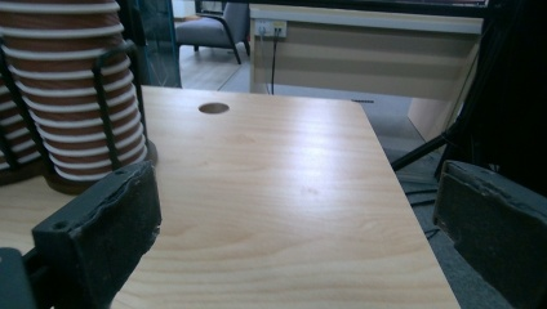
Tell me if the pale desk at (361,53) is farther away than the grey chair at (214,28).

no

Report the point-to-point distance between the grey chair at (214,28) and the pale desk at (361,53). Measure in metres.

2.20

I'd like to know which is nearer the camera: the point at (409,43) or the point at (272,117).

point at (272,117)

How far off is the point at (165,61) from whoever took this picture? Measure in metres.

2.09

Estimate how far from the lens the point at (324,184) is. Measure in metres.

0.30

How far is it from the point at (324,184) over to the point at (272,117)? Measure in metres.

0.18

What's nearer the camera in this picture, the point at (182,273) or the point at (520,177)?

point at (182,273)

